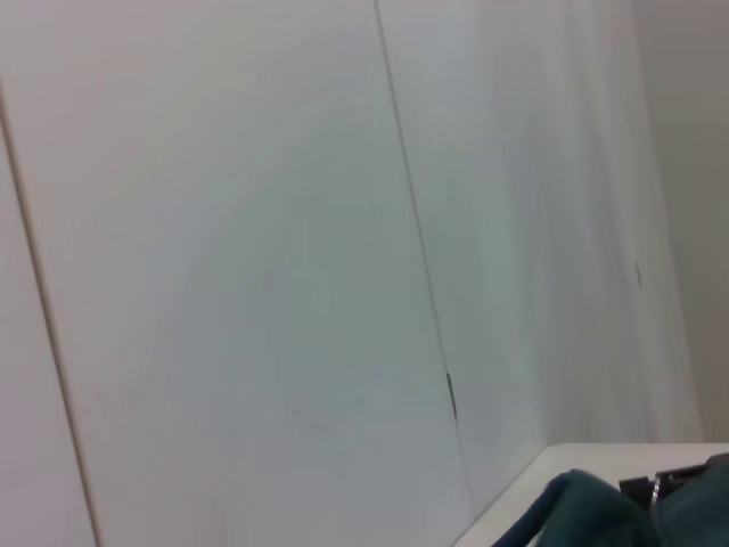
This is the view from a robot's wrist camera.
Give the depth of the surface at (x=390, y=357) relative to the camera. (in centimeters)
56.0 centimeters.
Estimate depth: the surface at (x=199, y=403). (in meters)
0.396 meters.
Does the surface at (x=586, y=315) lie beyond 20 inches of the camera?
Yep.
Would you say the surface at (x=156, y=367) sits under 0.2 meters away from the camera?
Nope.
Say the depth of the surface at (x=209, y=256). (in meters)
0.414 meters.
